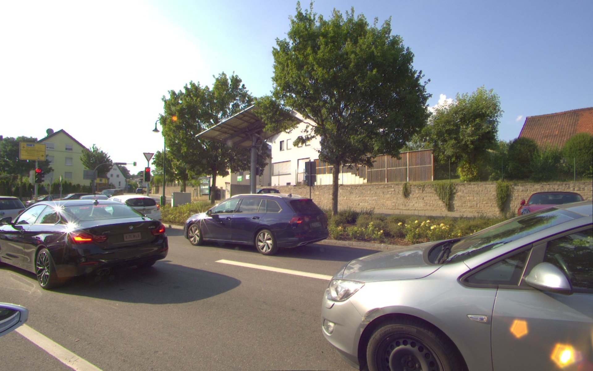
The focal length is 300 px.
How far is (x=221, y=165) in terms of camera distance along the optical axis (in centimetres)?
1814

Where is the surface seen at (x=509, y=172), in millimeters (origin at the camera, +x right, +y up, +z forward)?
(14014, 1208, 19996)

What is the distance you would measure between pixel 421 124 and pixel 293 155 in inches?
1244

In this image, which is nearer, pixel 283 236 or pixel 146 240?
pixel 146 240

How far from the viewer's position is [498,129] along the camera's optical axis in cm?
2220

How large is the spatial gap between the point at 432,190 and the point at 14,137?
53.8 m

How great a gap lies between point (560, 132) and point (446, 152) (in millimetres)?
19945

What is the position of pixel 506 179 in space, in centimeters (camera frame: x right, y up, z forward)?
(1385, 76, 2000)

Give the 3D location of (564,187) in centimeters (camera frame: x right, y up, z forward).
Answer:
(1455, 17, 1652)

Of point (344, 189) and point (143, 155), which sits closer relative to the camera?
point (143, 155)

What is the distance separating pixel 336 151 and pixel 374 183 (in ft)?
59.1

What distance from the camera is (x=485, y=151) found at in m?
22.3

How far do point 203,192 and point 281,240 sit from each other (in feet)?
151

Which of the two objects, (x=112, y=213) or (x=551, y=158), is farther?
(x=551, y=158)

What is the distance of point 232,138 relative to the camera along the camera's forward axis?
15.4m

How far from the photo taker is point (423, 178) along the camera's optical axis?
24698 millimetres

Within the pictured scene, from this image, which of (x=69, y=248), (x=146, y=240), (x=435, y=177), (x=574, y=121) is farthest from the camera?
(x=574, y=121)

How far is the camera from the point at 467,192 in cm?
2014

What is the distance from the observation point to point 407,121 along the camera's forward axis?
30.4ft

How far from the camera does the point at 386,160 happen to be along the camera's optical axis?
27265 mm

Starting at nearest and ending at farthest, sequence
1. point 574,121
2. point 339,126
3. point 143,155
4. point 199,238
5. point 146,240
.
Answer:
point 146,240, point 199,238, point 339,126, point 143,155, point 574,121

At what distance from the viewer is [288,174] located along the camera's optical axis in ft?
137

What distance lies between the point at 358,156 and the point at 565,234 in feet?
32.6
